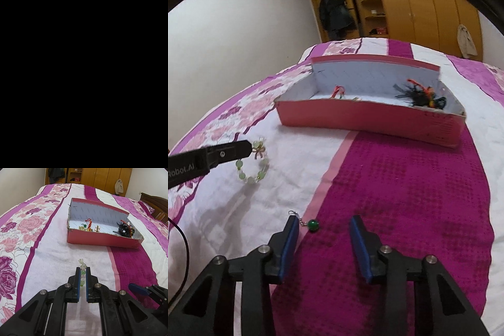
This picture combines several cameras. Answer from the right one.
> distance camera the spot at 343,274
The camera is 3.7in from the spot at 343,274.
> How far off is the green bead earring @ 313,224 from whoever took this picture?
4.8in or so.
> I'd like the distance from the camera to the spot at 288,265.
Approximately 2.8in.
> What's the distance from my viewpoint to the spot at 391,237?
It's roughly 4.3in from the lens.
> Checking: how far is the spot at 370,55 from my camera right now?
That's 9.8in.
